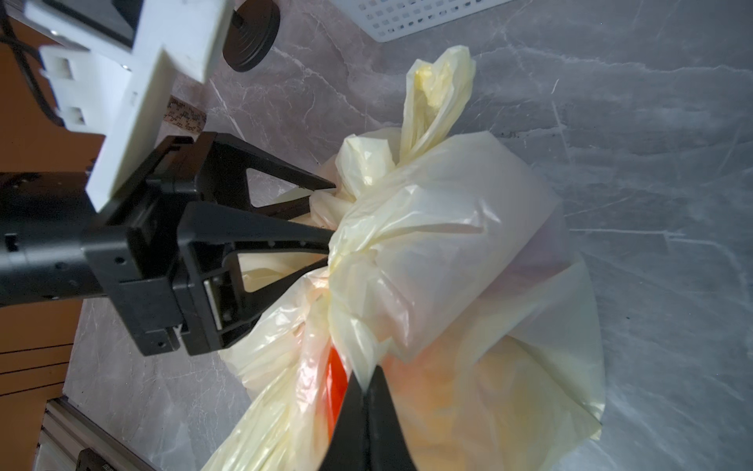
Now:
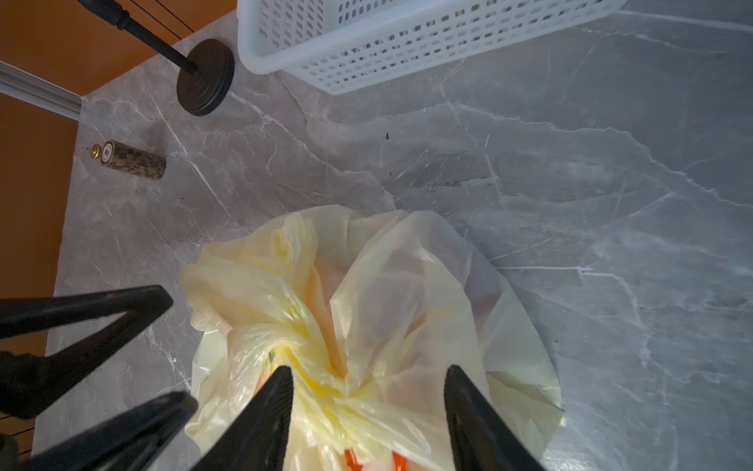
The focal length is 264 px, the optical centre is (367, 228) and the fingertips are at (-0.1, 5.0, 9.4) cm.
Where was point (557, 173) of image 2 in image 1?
[644, 121]
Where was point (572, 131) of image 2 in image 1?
[668, 71]
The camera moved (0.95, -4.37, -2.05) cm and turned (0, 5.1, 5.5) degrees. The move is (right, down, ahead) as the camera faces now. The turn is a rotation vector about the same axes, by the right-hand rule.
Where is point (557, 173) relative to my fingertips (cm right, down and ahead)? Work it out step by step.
In image 1: (644, 121)
Lens distortion: small
With the camera's turn undone = (644, 121) rotated by (0, -5.1, -5.5) degrees = (589, 107)
Disparity in y = 107 − 173 = -66 px
Pixels from centre = 107 − 228 = -121 px
Depth = (focal length × move down − pixels from centre × move ahead) ÷ disparity = (264 × (-4.37) − (-121) × (-2.05)) ÷ (-66) = (-1153.68 − 248.05) ÷ (-66) = -1401.73 ÷ (-66) = 21.2 cm
Right of the camera ≈ 15.2 cm
Down from the camera ≈ -4.1 cm
Offset = (right, down, depth) − fingertips = (15.2, -4.1, 21.2) − (-0.1, 5.0, 9.4) = (15.3, -9.1, 11.8) cm
Between the fingers? no
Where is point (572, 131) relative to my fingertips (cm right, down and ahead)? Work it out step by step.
In image 1: (668, 71)
Lens distortion: small
With the camera's turn undone = (668, 71) rotated by (0, -5.1, -5.5) degrees = (604, 60)
Disparity in y = 60 − 131 = -71 px
Pixels from centre = 60 − 228 = -168 px
Depth = (focal length × move down − pixels from centre × move ahead) ÷ disparity = (264 × (-4.37) − (-168) × (-2.05)) ÷ (-71) = (-1153.68 − 344.4) ÷ (-71) = -1498.08 ÷ (-71) = 21.1 cm
Right of the camera ≈ 16.4 cm
Down from the camera ≈ -7.2 cm
Offset = (right, down, depth) − fingertips = (16.4, -7.2, 21.1) − (-0.1, 5.0, 9.4) = (16.5, -12.2, 11.7) cm
Between the fingers? no
